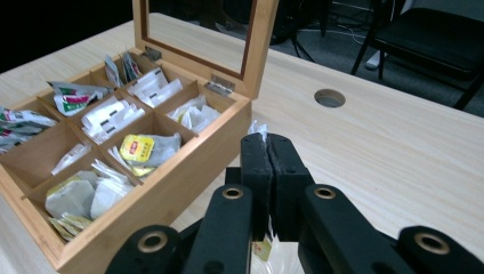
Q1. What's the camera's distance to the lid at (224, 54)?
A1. The camera is 30.8 cm from the lid at (224, 54).

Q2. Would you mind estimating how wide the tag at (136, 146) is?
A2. Something like 3.1 cm.

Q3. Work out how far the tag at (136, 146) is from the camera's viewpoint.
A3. The tag at (136, 146) sits about 26.0 cm away.

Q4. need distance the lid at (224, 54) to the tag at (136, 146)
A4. Around 15.2 cm, point to point.

